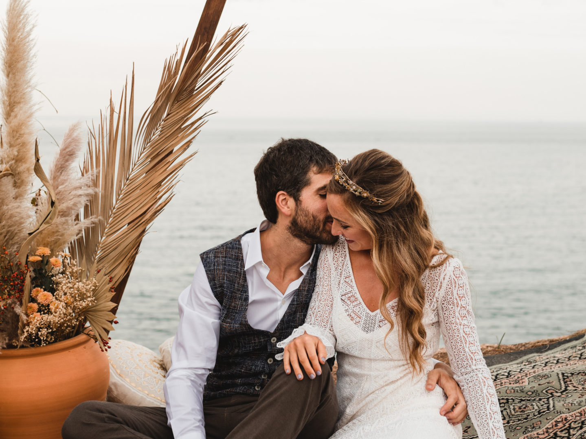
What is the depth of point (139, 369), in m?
3.209
